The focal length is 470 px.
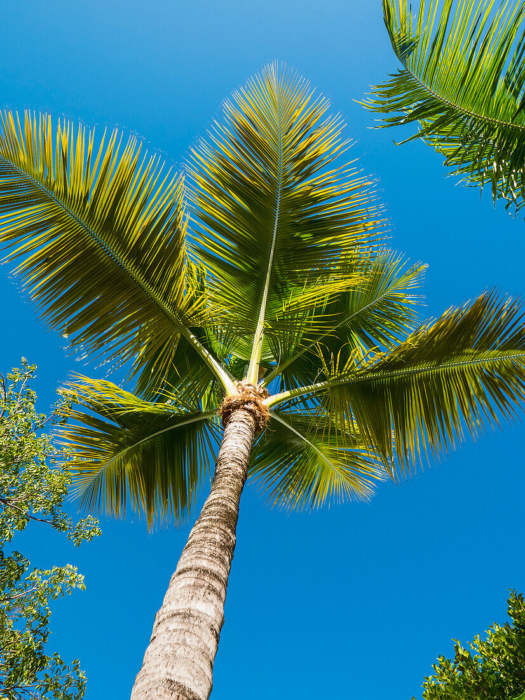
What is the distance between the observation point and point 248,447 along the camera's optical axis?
4.29 m

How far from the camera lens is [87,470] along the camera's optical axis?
17.9 ft

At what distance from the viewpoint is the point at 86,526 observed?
252 inches

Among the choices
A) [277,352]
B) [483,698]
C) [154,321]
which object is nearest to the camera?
[154,321]

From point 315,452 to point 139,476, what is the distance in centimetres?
225

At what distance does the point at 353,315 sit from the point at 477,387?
1.77 m

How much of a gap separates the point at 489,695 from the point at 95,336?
324 inches

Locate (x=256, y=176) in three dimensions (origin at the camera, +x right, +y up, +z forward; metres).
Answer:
(-0.07, 1.87, 5.02)

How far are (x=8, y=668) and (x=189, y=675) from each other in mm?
4641

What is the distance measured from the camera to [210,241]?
17.6 ft

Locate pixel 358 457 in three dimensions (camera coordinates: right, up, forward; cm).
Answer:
(121, -135, 589)

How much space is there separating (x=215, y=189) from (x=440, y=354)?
3.00 meters

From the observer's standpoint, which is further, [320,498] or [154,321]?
[320,498]

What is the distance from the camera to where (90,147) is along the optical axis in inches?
176

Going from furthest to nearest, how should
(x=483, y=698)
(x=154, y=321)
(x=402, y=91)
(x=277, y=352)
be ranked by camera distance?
1. (x=483, y=698)
2. (x=277, y=352)
3. (x=154, y=321)
4. (x=402, y=91)

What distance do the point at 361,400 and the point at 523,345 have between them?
1.79 meters

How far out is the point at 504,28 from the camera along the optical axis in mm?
3500

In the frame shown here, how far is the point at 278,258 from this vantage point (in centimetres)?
525

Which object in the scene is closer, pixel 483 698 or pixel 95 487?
pixel 95 487

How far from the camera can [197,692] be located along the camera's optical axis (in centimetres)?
225

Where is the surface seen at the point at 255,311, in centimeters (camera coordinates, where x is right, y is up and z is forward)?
(-8, 45, 540)

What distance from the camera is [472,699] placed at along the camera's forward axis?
7.38 meters
